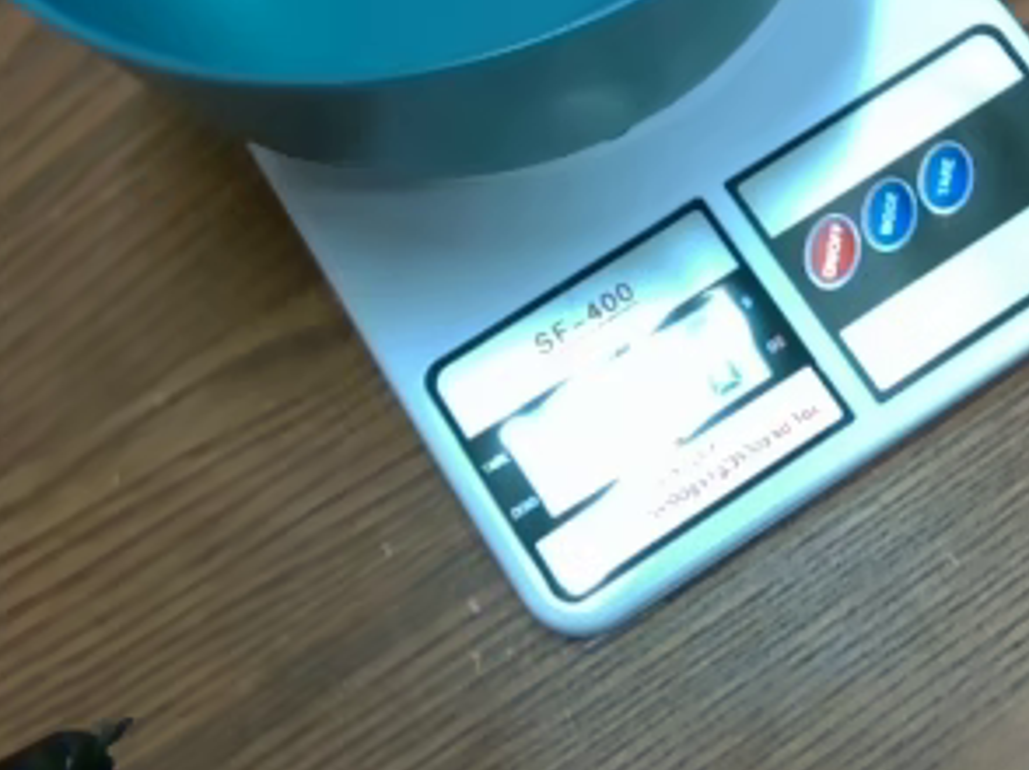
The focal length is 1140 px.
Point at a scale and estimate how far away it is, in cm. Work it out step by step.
Location: (673, 313)
Edge pixels: (406, 408), (1016, 24)
Span in pixels = sqrt((1016 - 406)^2 + (408 - 24)^2) = 721 px
Real span: about 15.2 cm
Depth = focal length * real span / span in pixels = 1140 * 15.2 / 721 = 24.0 cm
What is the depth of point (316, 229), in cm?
24.0
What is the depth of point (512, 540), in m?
0.221
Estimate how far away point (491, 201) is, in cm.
23.8
